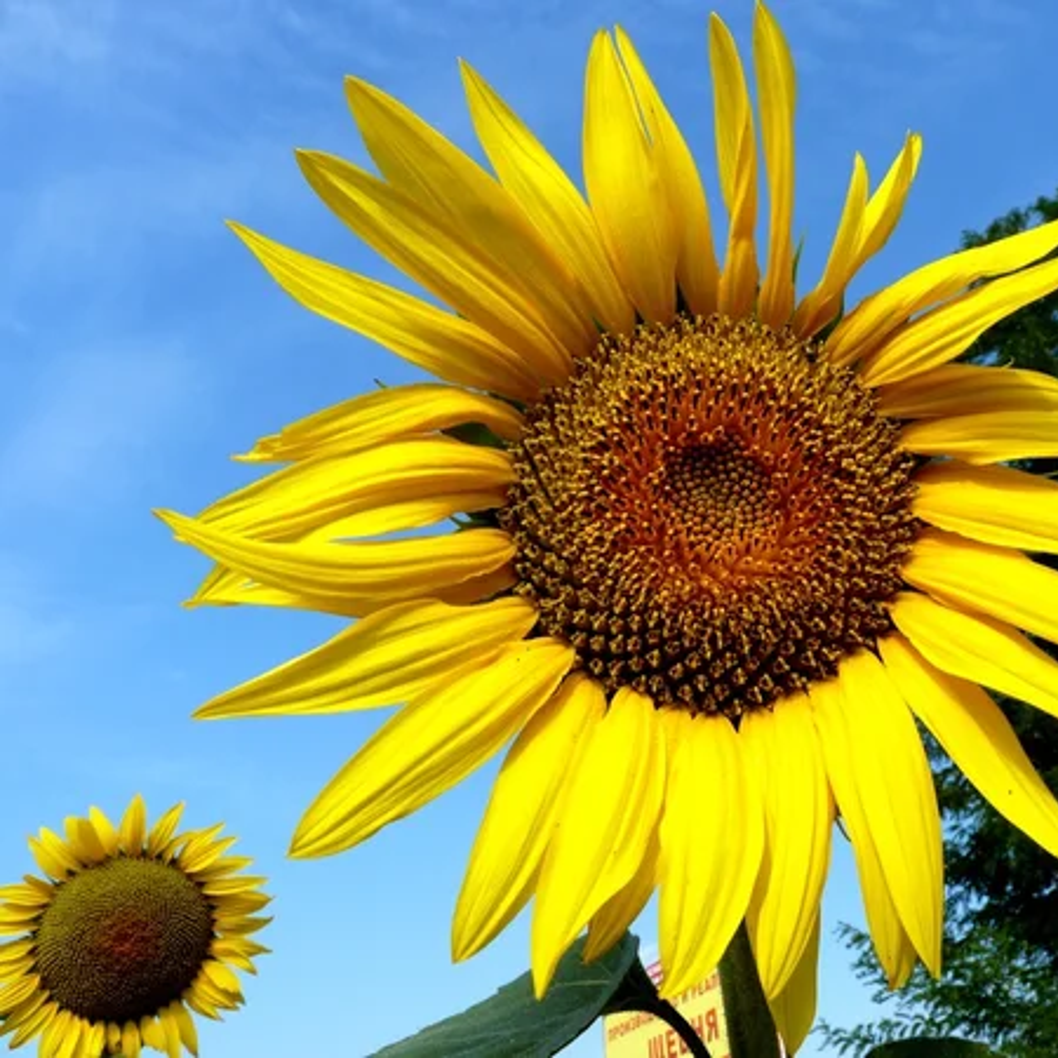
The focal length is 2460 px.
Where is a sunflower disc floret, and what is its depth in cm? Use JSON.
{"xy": [708, 516], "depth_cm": 70.1}
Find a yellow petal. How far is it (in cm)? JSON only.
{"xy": [351, 563], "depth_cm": 63.4}
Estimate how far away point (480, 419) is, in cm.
68.0
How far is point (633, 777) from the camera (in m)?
0.632
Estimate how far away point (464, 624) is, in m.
0.644
